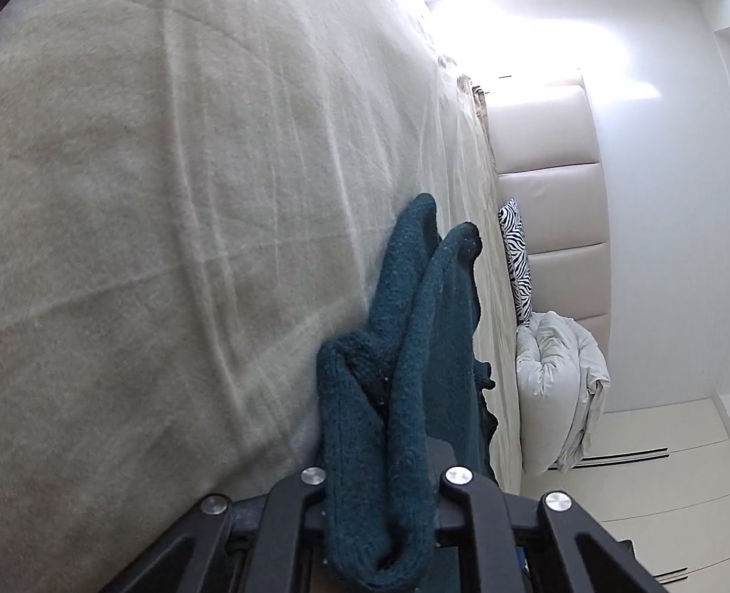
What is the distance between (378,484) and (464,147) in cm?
51.9

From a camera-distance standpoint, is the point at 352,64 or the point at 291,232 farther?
the point at 352,64

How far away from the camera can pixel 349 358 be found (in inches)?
4.47

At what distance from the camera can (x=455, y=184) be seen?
344mm

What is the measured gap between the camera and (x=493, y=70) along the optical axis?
4.466 ft

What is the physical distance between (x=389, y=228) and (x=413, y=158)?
74mm

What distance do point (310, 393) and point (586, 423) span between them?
5.061ft

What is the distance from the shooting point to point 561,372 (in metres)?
1.101

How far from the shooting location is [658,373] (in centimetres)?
161.0

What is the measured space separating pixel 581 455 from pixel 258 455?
1739 mm

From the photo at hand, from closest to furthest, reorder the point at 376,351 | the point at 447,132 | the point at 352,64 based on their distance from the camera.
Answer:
the point at 376,351, the point at 352,64, the point at 447,132

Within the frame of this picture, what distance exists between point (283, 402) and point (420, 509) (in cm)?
4.7

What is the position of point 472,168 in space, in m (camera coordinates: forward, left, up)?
(0.534, -0.189, 0.232)

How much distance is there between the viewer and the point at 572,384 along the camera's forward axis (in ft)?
3.622

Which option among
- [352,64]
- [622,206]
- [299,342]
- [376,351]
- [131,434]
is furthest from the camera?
[622,206]

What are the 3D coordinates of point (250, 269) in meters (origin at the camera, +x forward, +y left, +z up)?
(0.082, 0.030, 0.007)

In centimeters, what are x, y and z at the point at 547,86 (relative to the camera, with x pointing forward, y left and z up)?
(124.1, -91.8, 111.4)

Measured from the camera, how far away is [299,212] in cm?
10.3

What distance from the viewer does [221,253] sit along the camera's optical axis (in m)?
0.074

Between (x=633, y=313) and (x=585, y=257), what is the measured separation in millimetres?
574

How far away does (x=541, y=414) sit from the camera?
1.116 metres

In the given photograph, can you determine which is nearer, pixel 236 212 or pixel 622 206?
pixel 236 212

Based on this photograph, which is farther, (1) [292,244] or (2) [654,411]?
(2) [654,411]
